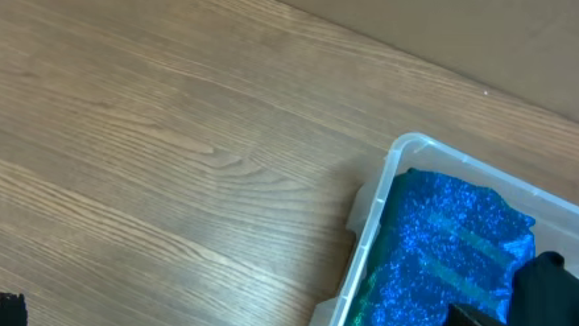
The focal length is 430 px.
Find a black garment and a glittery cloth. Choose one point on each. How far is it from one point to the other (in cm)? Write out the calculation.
Black garment: pixel (559, 313), depth ≈ 41.9 cm
Glittery cloth: pixel (454, 244), depth ≈ 42.1 cm
Gap across the image ≈ 12.4 cm
Depth gap = 42.1 - 41.9 = 0.2 cm
Distance = sqrt(gap across the image^2 + depth gap^2) = sqrt(12.4^2 + 0.2^2) = 12.4 cm
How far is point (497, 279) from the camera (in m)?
0.418
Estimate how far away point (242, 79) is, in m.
0.597
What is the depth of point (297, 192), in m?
0.557
